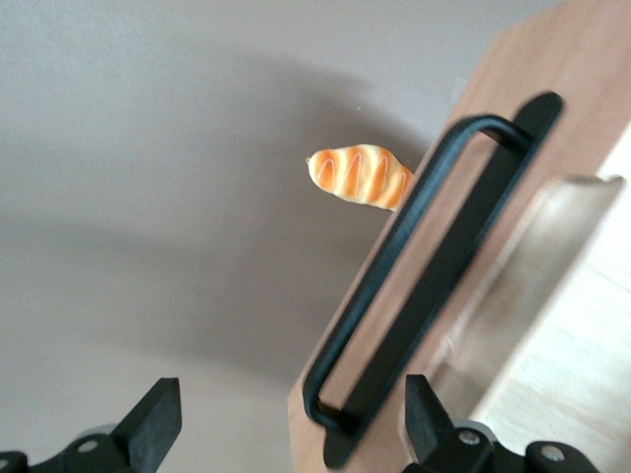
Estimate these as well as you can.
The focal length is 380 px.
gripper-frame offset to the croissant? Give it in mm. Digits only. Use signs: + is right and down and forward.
(+54, -81, +233)
